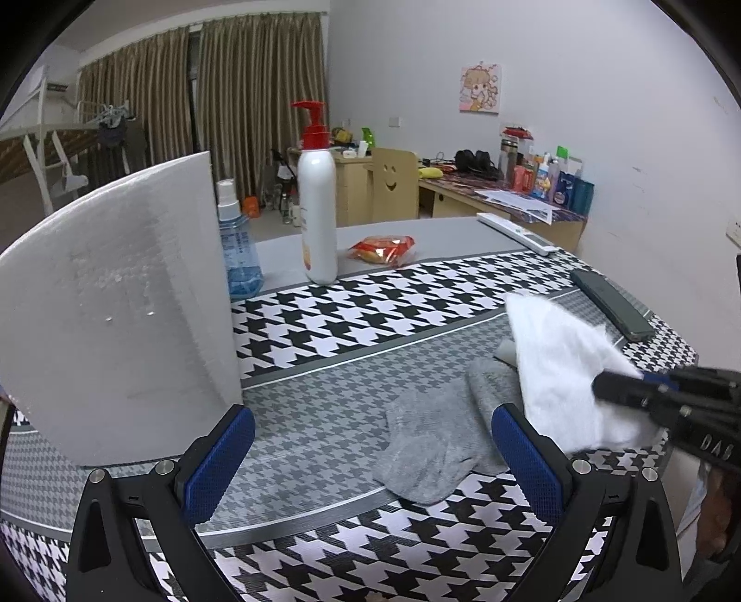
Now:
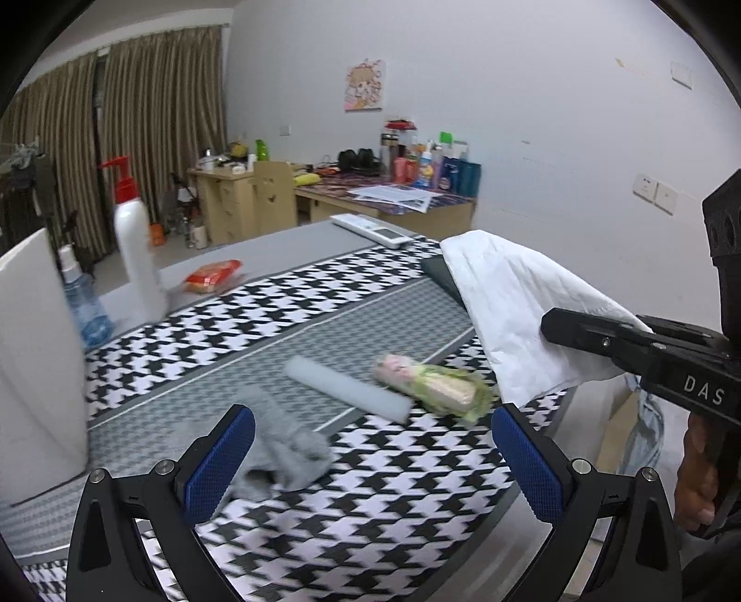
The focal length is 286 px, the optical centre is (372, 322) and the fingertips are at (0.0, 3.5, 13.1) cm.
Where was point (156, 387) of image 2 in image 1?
[346, 351]
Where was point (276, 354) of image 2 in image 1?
[478, 335]
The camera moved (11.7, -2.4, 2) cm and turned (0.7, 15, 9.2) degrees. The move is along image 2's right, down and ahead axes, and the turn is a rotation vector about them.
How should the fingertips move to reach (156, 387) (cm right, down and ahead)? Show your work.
Same point in image 1: (346, 351)
Lens distortion: too large to triangulate
Depth ≈ 19.5 cm
Right of the camera ≈ -19.1 cm
Down from the camera ≈ 5.8 cm
From the fingertips = (right, down, depth) - fingertips = (-19.1, 5.8, 19.5) - (0.0, 3.5, 13.1) = (-19.1, 2.3, 6.4) cm
Between the fingers? no
